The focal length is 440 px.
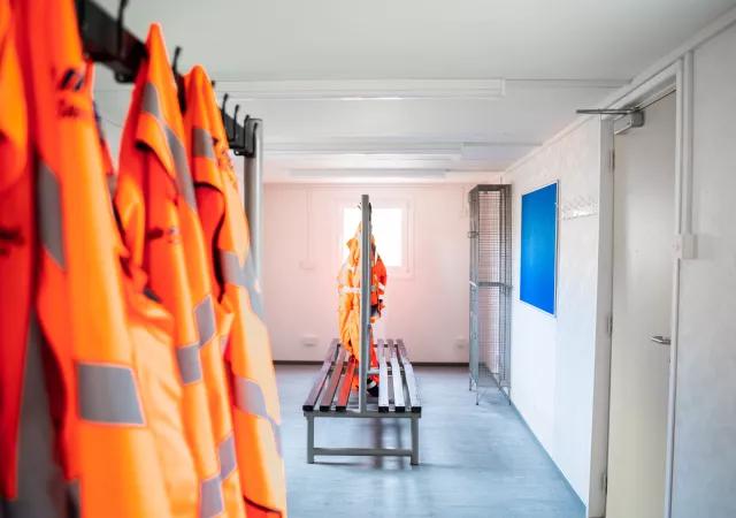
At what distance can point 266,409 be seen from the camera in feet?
2.68

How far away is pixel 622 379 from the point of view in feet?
7.58

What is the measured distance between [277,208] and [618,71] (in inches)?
177

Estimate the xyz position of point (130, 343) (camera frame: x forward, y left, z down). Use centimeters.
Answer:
(53, 29, 10)

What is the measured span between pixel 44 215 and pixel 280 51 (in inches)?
56.9

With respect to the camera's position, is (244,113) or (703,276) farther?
(244,113)

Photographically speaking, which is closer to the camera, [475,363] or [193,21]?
[193,21]

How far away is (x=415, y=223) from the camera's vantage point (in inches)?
226

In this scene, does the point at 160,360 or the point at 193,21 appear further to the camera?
the point at 193,21

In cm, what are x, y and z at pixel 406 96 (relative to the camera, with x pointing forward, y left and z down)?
(202, -18, -75)

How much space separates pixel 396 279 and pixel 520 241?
205 centimetres

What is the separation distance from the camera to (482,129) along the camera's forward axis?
2.86 meters

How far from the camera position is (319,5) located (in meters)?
1.36

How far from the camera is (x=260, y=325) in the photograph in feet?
2.78

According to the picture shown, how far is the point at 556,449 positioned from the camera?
3.06 metres

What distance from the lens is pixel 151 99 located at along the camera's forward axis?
0.65 metres

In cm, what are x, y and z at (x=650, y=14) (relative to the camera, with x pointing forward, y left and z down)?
(141, -92, -79)

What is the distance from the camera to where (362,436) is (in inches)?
143

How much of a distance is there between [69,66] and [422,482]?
9.93 feet

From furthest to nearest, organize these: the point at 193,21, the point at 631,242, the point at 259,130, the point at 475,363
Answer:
1. the point at 475,363
2. the point at 631,242
3. the point at 193,21
4. the point at 259,130

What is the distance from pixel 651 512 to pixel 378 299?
2586 millimetres

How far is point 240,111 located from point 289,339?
3755 mm

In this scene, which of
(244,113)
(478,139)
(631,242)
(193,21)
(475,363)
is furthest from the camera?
(475,363)
